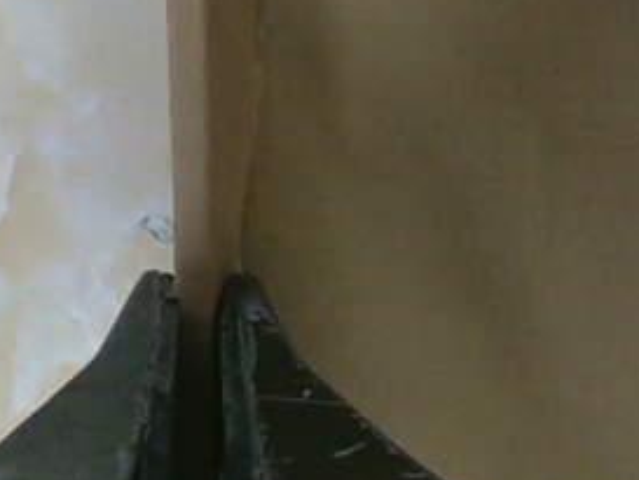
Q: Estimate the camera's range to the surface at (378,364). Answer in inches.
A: about 6.3 inches
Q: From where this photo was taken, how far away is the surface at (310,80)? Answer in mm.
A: about 151 millimeters
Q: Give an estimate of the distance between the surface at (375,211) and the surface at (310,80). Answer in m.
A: about 0.022 meters
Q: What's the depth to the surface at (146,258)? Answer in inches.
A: about 6.4 inches
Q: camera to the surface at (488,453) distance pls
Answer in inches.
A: about 6.2 inches
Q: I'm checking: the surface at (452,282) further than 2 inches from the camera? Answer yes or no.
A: yes
